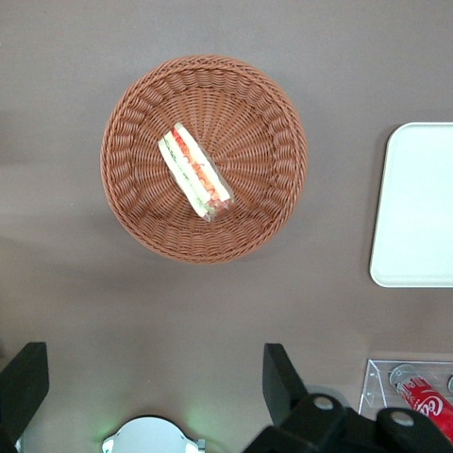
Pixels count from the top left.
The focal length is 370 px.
Should the cream rectangular tray at (433,203) be moved right or left so that it lands in the horizontal middle of the photo?
Answer:
left
To bring the sandwich at (194,171) to the cream rectangular tray at (433,203), should the robot move it toward the left or the right side of the image?
Answer:
right
Which horizontal direction does the cream rectangular tray at (433,203) take toward the round reddish-brown wicker basket at (259,141) in this image, right or left?
Answer:
left
